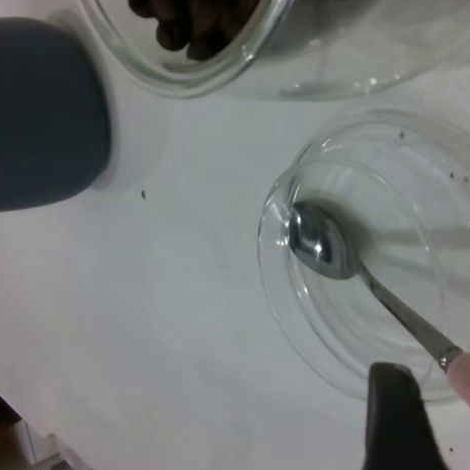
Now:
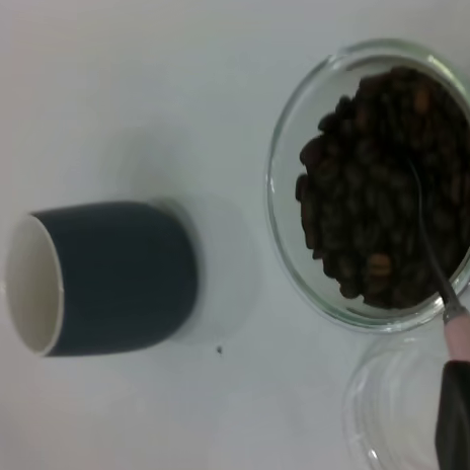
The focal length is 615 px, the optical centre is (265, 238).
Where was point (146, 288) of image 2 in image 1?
[36, 128]
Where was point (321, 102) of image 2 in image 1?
out of view
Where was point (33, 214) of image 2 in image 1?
out of view
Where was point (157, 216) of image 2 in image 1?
[48, 38]
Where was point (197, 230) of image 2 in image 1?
[100, 51]
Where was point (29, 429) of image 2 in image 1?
[11, 303]
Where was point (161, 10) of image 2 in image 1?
out of view
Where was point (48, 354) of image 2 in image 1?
out of view
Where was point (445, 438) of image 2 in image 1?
on the gripper
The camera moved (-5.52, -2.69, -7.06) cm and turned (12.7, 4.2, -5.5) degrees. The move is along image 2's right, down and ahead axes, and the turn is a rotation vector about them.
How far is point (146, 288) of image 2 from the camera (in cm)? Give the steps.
Same point in image 1: (36, 128)
Lens distortion: small
Without the rotation = (36, 128) rotated by (-12.7, -4.2, 5.5) degrees = (-7, 240)
Parallax in x = -7 - 146 = -153 px
Pixels from centre = -7 - 265 = -272 px
Depth = (focal length * move right - pixels from centre * move ahead) / parallax = (615 * (-5.52) - (-272) * (-7.06)) / (-153) = (-3394.8 - 1920.32) / (-153) = -5315.12 / (-153) = 34.7 cm
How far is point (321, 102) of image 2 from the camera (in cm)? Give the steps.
Same point in image 1: out of view, so can't triangulate
Depth by eye: about 21.1 cm
